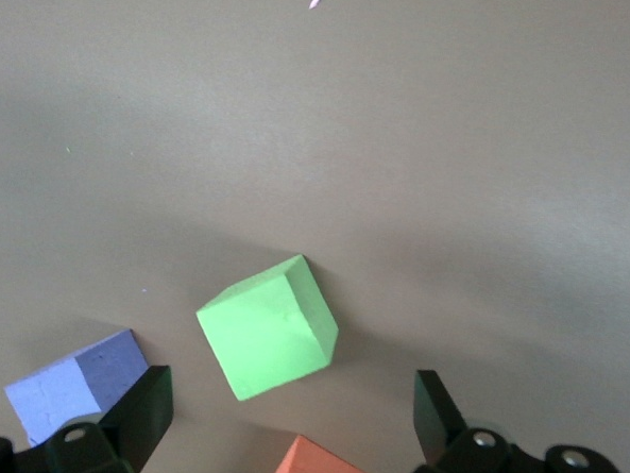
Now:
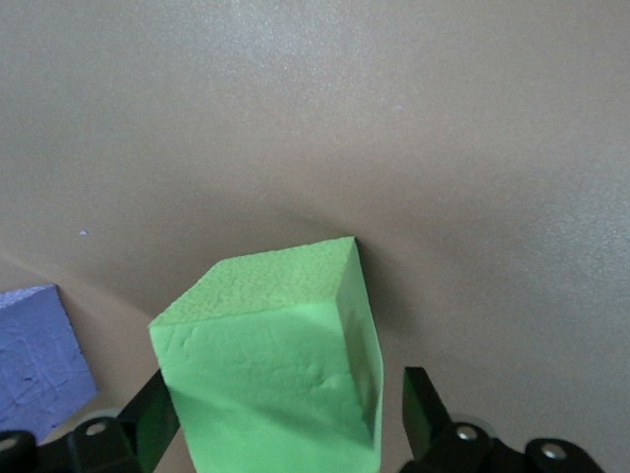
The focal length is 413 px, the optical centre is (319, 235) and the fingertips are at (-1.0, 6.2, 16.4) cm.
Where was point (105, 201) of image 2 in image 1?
[155, 268]
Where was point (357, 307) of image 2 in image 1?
[302, 282]
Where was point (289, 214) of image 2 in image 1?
[264, 249]
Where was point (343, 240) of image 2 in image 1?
[295, 257]
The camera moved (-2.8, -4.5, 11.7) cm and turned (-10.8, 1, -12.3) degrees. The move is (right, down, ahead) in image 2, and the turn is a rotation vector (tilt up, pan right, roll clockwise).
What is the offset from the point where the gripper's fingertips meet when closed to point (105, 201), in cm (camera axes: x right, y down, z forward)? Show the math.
Match in image 1: (155, 268)
Lens distortion: small
Corrected for the turn = (155, 268) rotated by (10.8, -1, 12.3) degrees = (150, 153)
Shift in y = 153 − 201 = -48 px
Pixels from centre = 153 − 235 = -82 px
Depth = (focal length × move down − pixels from centre × move ahead) / shift = (413 × (-4.5) − (-82) × 11.7) / (-48) = (-1858.5 − (-959.4)) / (-48) = -899.1 / (-48) = 18.7 cm
Right of the camera = (x − centre x) × depth / focal length = (105 − 319) × 18.7 / 413 = -9.7 cm
Down from the camera = (y − centre y) × depth / focal length = (201 − 235) × 18.7 / 413 = -1.5 cm
Offset = (right, down, depth) − fingertips = (-9.7, -1.5, 18.7) − (-1.0, 6.2, 16.4) = (-8.7, -7.7, 2.3) cm
Would the fingertips close on that exact spot? no
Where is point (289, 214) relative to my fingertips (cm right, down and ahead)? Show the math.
Match in image 1: (264, 249)
Lens distortion: small
Corrected for the turn = (264, 249) rotated by (10.8, -1, 12.3) degrees = (263, 158)
Shift in y = 158 − 214 = -56 px
Pixels from centre = 158 − 235 = -77 px
Depth = (focal length × move down − pixels from centre × move ahead) / shift = (413 × (-4.5) − (-77) × 11.7) / (-56) = (-1858.5 − (-900.9)) / (-56) = -957.6 / (-56) = 17.1 cm
Right of the camera = (x − centre x) × depth / focal length = (289 − 319) × 17.1 / 413 = -1.2 cm
Down from the camera = (y − centre y) × depth / focal length = (214 − 235) × 17.1 / 413 = -0.9 cm
Offset = (right, down, depth) − fingertips = (-1.2, -0.9, 17.1) − (-1.0, 6.2, 16.4) = (-0.2, -7.1, 0.7) cm
Would the fingertips close on that exact spot? no
